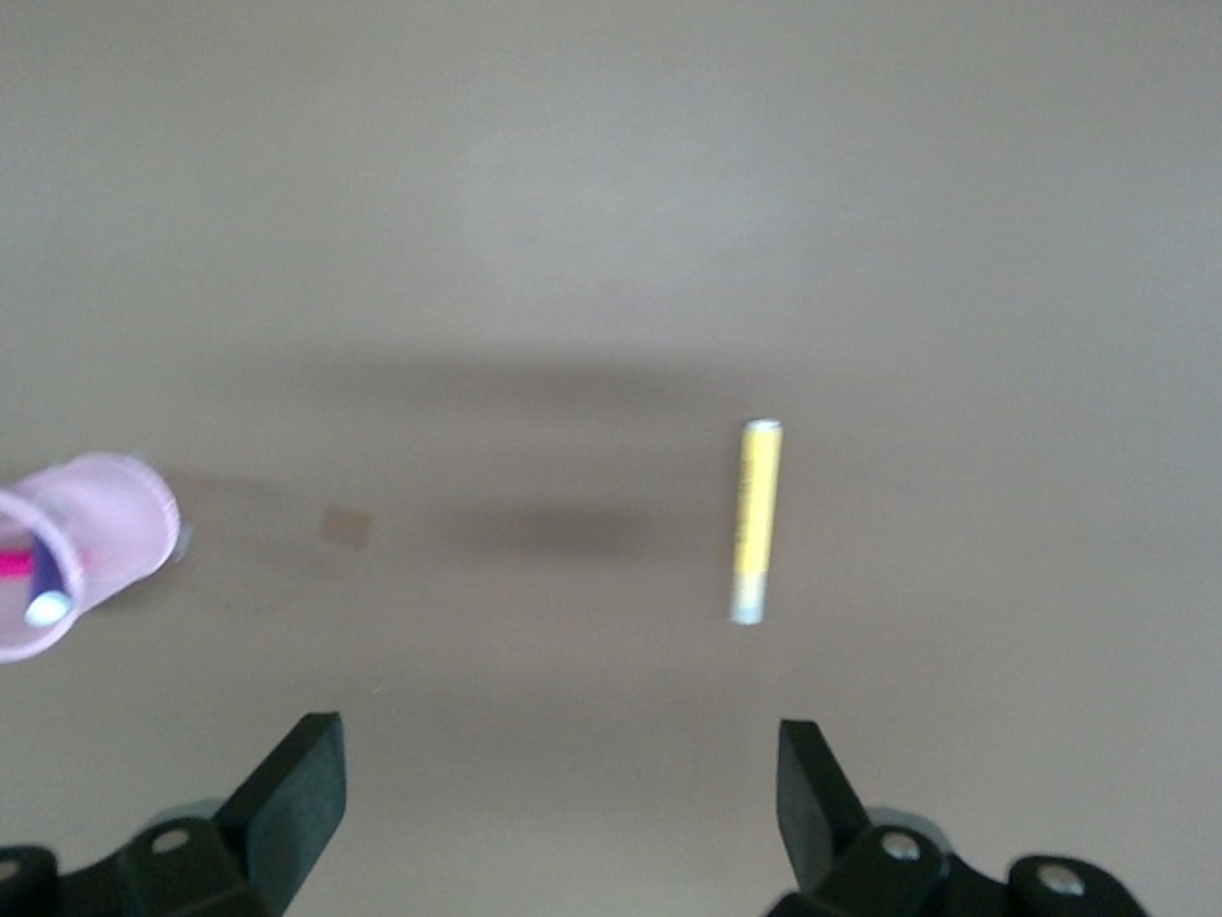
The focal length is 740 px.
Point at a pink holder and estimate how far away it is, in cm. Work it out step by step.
Position in the image: (100, 511)
Endpoints: (38, 474), (98, 602)
Apparent size = √((98 - 38)² + (602 - 474)²) = 141 px
Real size ≈ 7.7 cm
Depth = focal length × real size / apparent size = 740 × 7.7 / 141 = 40.4 cm
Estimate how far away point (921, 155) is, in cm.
42.6
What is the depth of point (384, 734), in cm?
50.0
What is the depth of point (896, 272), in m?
0.441
